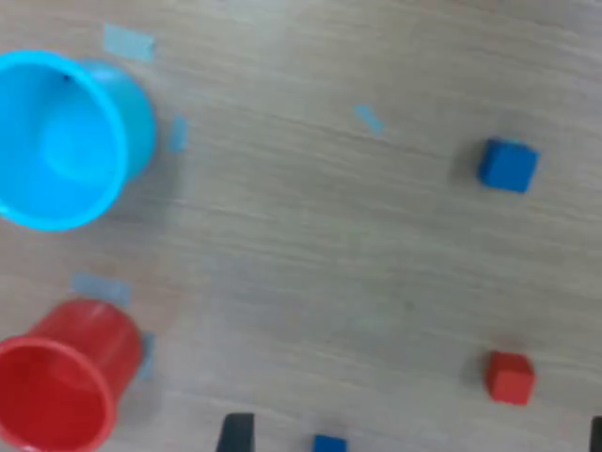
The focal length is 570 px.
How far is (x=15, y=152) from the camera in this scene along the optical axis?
36.8cm

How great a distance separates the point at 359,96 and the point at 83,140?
7.31 inches

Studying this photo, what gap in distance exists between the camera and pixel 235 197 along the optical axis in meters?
0.396

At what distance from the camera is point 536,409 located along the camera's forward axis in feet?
1.405

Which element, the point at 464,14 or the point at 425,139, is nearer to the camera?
the point at 464,14

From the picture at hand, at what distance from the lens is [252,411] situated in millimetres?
453

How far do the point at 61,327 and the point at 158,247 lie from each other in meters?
0.082

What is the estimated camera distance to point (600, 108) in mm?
354

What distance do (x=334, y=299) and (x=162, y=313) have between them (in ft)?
0.426

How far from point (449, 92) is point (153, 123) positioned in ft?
0.628

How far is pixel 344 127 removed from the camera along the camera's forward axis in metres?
0.372

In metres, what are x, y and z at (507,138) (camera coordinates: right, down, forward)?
(0.131, -0.056, 0.365)

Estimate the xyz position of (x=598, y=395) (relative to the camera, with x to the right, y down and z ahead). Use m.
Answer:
(0.216, 0.121, 0.420)

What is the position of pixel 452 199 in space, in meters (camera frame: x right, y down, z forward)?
(0.101, -0.019, 0.381)

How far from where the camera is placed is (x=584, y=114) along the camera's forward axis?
356 mm

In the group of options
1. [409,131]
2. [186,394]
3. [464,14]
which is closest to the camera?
[464,14]

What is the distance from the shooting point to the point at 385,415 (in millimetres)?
443

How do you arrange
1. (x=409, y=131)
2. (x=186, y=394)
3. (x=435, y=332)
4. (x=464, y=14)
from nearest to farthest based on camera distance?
(x=464, y=14)
(x=409, y=131)
(x=435, y=332)
(x=186, y=394)

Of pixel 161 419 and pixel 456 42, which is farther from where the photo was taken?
pixel 161 419

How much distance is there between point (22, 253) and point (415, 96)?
0.301 metres

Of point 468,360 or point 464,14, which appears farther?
point 468,360

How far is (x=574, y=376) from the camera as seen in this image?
41.6 centimetres

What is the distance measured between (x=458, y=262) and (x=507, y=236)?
0.036 meters
